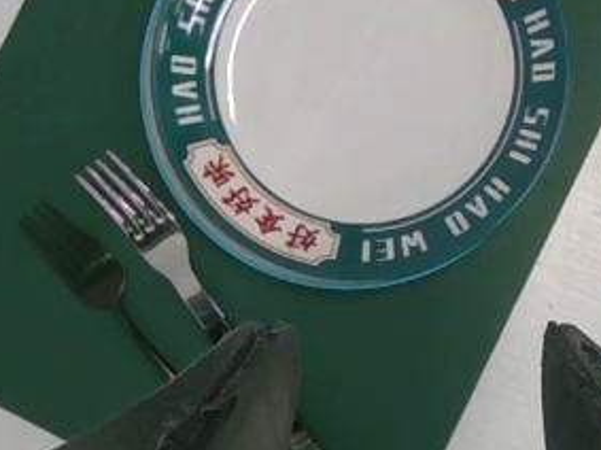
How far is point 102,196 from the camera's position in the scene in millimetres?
495

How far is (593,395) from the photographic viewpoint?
0.104m

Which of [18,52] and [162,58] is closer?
[162,58]

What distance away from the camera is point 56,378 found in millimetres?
498

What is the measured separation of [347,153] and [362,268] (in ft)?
0.195

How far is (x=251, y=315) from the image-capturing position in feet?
1.573

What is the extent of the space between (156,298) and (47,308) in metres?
0.058

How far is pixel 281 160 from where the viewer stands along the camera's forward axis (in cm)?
46.5

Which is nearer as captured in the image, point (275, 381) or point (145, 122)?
point (275, 381)

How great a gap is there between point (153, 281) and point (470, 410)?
175mm

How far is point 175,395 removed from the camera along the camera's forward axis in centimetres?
10.9

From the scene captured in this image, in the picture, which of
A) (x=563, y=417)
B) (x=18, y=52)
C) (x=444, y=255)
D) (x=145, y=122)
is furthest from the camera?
(x=18, y=52)

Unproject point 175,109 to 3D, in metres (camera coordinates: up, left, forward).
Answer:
(0.057, 0.060, 0.464)

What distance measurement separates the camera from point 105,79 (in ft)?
1.639

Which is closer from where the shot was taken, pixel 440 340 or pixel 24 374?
pixel 440 340

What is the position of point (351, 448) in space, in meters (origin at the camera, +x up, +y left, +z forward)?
(-0.114, -0.027, 0.468)

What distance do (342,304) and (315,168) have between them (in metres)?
0.070

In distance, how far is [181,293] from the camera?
1.591 ft

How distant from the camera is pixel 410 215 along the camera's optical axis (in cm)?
44.9

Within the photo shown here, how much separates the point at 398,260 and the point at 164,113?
5.32 inches

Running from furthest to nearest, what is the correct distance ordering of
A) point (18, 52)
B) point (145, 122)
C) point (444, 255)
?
point (18, 52) → point (145, 122) → point (444, 255)

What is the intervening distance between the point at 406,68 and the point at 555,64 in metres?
0.074

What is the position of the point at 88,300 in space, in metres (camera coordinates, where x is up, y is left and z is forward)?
(-0.039, 0.108, 0.495)
